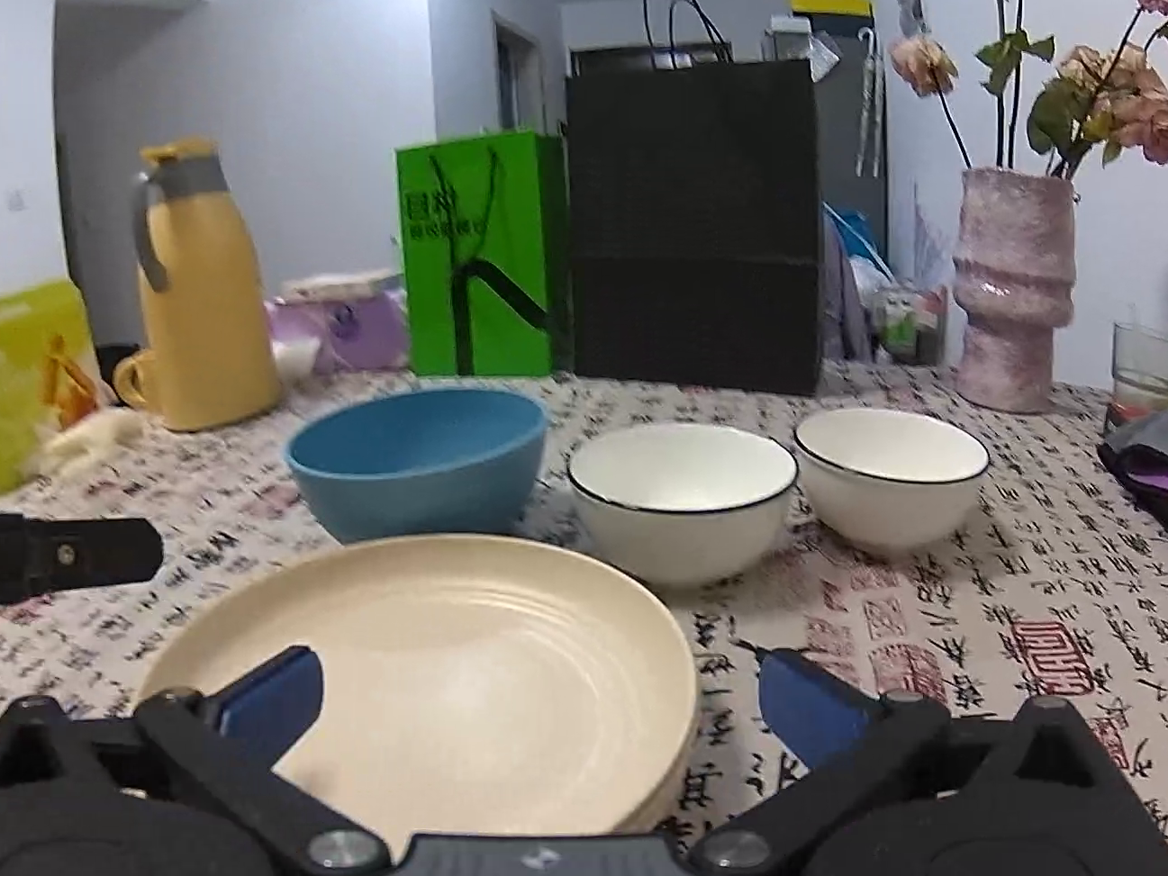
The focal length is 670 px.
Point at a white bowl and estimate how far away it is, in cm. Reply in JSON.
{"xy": [723, 484], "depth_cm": 37.0}
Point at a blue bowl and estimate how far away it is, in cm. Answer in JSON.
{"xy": [393, 484], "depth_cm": 31.2}
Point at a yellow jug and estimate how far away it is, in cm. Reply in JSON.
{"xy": [208, 367], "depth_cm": 64.5}
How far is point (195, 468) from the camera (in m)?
0.558
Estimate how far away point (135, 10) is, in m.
2.671
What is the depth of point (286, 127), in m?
2.849
